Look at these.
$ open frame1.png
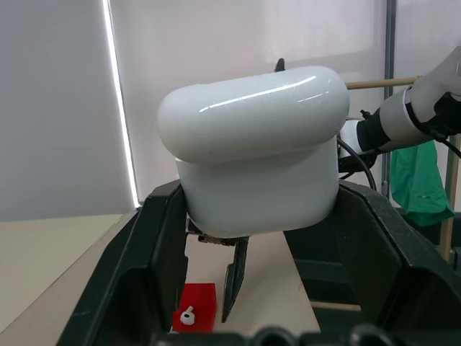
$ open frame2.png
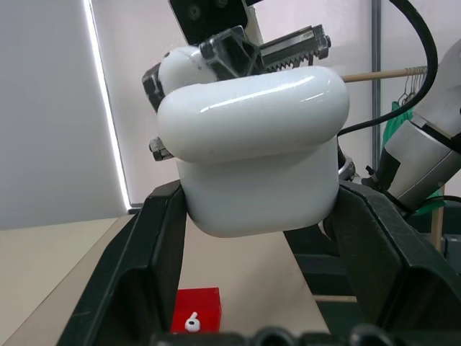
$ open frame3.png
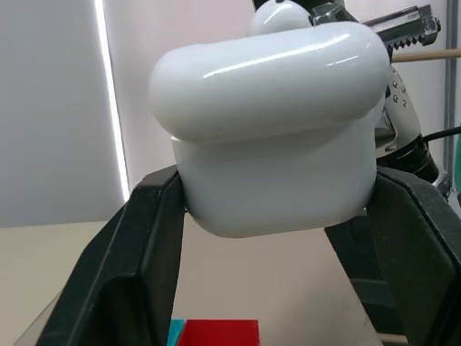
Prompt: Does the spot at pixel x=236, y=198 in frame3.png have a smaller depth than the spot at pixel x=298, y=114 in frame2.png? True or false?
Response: False

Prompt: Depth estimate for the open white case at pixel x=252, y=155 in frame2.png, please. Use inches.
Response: 3.0

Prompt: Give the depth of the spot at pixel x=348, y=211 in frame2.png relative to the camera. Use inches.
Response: 3.3

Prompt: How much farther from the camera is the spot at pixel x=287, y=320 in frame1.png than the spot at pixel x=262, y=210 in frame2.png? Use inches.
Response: 8.7

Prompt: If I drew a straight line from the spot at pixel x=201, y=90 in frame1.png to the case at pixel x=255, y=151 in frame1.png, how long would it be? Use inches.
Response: 0.9

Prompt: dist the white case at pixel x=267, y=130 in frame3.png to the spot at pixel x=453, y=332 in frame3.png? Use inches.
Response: 2.0

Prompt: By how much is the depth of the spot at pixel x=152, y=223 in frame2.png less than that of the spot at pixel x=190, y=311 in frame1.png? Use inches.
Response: 10.2

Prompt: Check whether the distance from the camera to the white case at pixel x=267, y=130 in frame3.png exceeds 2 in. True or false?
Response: True

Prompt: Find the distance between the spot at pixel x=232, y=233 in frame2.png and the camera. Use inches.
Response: 3.6

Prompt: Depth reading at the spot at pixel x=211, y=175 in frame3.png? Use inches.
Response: 3.5

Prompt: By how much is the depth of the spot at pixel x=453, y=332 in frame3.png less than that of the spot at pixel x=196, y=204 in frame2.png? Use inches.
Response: 1.0

